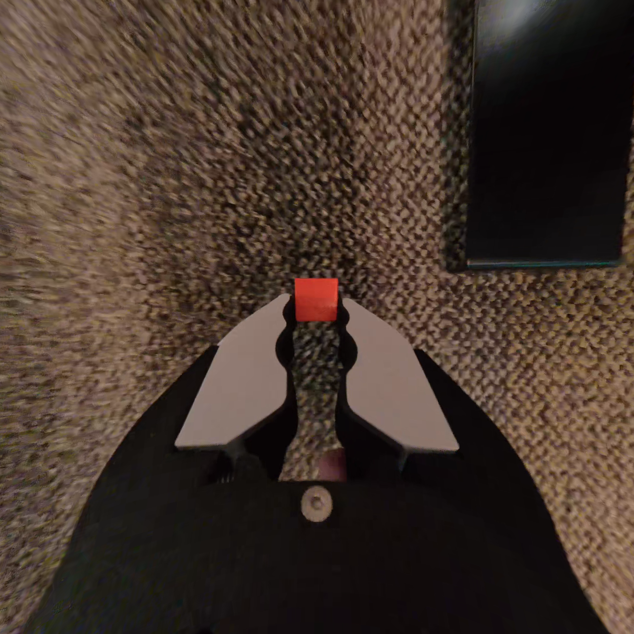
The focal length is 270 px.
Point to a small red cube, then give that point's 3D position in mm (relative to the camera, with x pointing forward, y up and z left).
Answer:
(316, 299), at (124, 8, 0)

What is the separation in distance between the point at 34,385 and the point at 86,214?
13.6cm

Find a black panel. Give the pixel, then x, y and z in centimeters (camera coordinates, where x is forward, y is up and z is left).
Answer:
(548, 137), at (13.7, 9.3, -12.0)

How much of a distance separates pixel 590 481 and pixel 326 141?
0.28 m

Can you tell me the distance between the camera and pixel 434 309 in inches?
6.86

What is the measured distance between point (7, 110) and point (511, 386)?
39.1cm

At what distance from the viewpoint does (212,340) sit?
0.622 ft

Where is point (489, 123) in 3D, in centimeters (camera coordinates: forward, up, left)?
(14.0, 10.1, -9.1)

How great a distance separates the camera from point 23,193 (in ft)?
0.62

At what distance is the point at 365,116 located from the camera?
0.546ft

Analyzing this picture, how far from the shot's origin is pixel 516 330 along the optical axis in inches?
6.72

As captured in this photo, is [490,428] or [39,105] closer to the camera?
[490,428]

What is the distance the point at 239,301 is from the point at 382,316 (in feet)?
0.32

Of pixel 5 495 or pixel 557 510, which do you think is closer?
pixel 557 510

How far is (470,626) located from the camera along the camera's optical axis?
0.04 meters

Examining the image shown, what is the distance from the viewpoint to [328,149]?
170 mm

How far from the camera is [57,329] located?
198 mm

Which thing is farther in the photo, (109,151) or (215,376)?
(109,151)

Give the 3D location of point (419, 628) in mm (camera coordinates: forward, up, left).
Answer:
(38, -44, -14)

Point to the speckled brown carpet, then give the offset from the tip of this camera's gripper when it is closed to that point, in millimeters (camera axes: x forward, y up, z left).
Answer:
(171, 171), offset (35, 91, 99)
